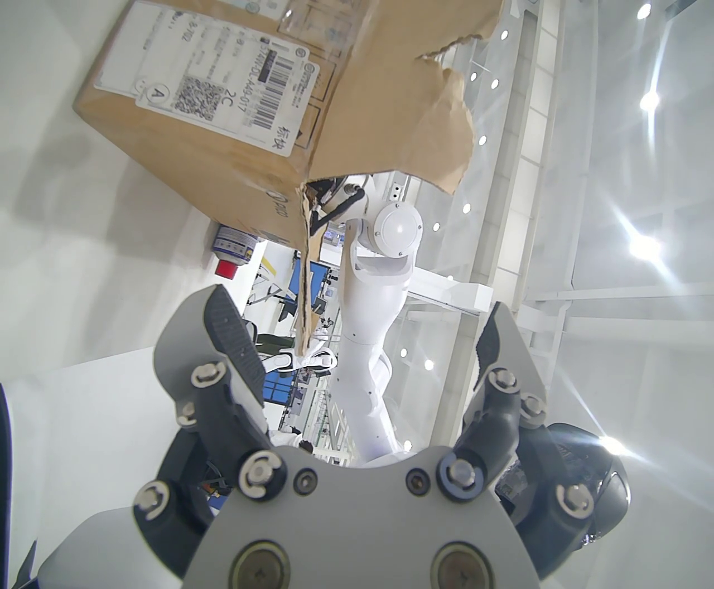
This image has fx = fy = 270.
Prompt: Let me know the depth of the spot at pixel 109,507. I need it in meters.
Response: about 0.35 m

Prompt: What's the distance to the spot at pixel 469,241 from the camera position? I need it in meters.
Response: about 5.94 m

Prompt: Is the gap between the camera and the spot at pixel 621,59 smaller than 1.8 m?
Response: no

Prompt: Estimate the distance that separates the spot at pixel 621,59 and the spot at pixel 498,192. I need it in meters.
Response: about 2.93 m

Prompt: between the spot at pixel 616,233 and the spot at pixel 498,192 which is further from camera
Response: the spot at pixel 498,192

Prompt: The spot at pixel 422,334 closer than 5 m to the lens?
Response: no

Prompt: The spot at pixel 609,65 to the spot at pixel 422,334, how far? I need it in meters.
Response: about 6.27 m

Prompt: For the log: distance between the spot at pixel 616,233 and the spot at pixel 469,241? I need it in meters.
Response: about 2.55 m

